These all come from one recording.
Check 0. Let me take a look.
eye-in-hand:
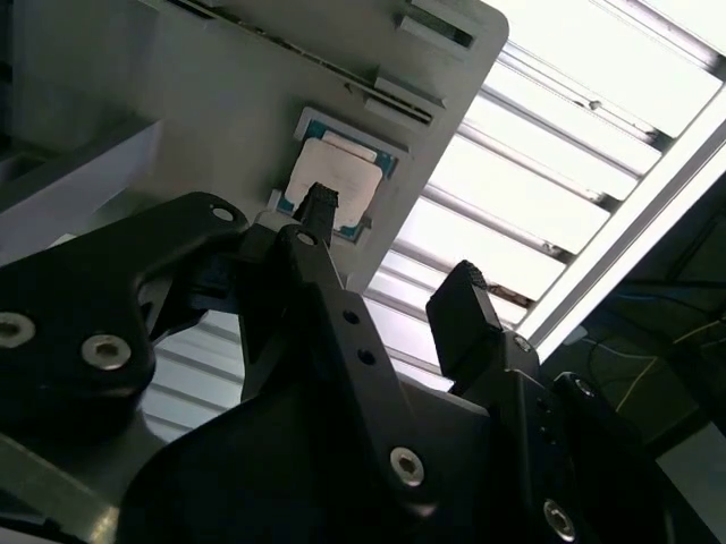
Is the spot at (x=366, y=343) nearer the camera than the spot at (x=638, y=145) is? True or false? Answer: True
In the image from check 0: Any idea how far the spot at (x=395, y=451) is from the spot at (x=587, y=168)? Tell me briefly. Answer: The distance is about 23.3 cm.
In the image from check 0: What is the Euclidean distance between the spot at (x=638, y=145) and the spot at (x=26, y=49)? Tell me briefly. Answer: 31.8 cm or so.
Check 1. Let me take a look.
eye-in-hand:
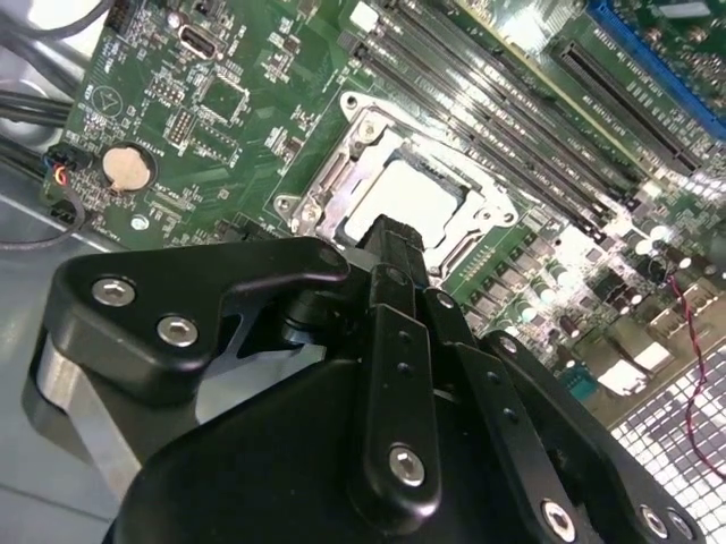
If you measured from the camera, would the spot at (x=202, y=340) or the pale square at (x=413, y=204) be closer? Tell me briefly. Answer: The spot at (x=202, y=340), I think.
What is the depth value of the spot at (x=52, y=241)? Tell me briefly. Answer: The depth is 18.9 cm.
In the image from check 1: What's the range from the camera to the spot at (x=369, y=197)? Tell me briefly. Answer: It's roughly 20.9 cm from the lens.
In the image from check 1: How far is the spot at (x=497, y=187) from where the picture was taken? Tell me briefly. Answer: Close to 21.5 cm.
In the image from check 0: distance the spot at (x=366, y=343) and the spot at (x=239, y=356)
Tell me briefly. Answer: I'd say 27.0 cm.
